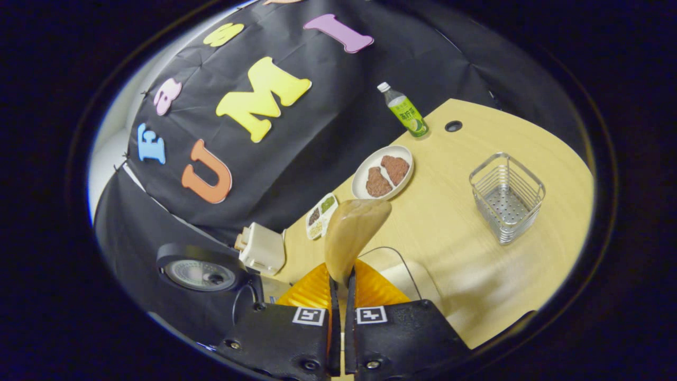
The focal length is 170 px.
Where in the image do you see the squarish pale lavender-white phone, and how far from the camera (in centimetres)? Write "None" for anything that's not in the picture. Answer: None
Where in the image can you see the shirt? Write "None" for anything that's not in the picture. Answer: None
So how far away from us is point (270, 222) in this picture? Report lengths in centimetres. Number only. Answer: 79.4
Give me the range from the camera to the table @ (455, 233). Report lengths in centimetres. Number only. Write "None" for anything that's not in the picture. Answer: 24.3
